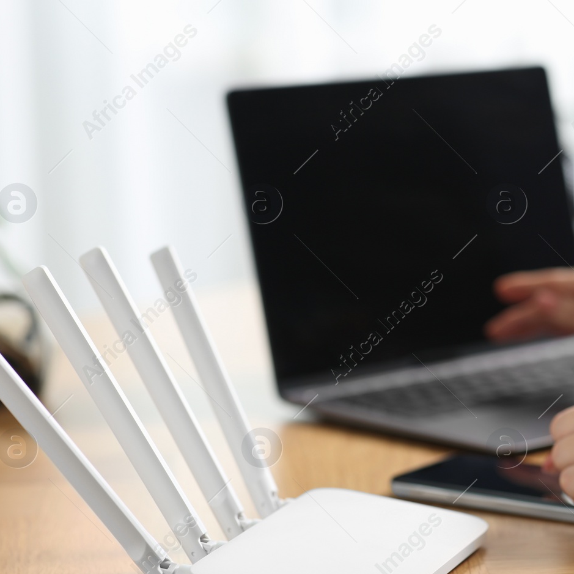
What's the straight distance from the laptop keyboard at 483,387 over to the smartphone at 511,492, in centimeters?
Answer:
20 centimeters
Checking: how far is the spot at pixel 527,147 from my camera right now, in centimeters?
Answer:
101 centimeters
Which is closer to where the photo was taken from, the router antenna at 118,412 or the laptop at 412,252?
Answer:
The router antenna
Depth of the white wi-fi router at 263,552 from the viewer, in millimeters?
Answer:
649 millimeters
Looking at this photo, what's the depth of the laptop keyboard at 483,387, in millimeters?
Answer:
925 millimeters
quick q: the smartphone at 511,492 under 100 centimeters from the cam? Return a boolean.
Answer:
True
